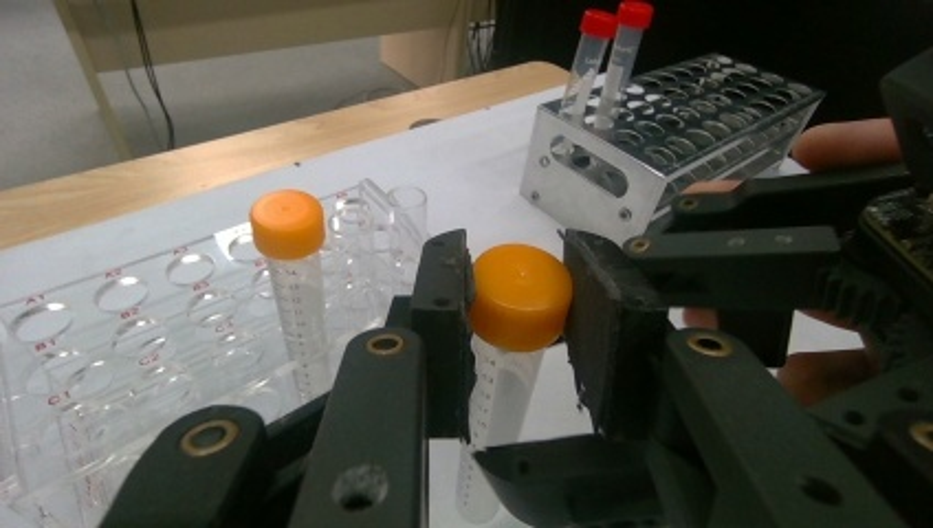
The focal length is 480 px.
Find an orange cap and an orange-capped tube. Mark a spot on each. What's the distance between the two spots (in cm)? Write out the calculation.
Orange cap: at (287, 214), depth ≈ 13.8 cm
Orange-capped tube: at (520, 306), depth ≈ 8.8 cm
Offset across the image ≈ 6.6 cm
Depth offset = 13.8 - 8.8 = 5.0 cm
Straight-line distance = √(offset across the image² + depth offset²) = √(6.6² + 5.0²) = 8.3 cm
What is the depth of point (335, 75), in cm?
214.4
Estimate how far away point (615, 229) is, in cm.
31.2
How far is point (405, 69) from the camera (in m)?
2.165
